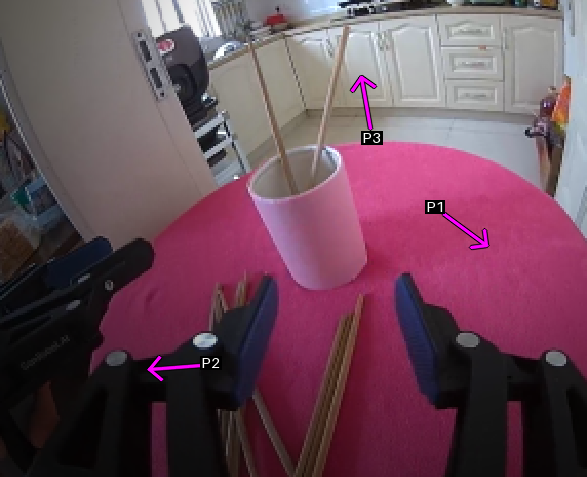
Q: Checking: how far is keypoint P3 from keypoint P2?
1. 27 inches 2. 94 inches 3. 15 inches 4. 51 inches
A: 2
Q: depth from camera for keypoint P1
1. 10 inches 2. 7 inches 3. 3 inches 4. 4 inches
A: 1
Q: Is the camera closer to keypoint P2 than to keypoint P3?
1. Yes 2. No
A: 1
